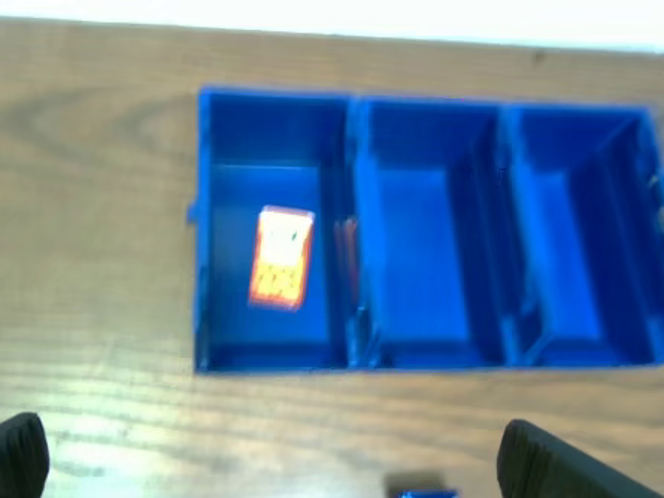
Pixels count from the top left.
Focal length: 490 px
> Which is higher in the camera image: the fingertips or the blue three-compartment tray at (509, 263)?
the blue three-compartment tray at (509, 263)
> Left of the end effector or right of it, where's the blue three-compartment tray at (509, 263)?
right
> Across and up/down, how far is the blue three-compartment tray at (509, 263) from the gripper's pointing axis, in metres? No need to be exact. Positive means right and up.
(0.14, -0.06)
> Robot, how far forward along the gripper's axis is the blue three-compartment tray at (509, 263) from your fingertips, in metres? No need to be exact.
0.21
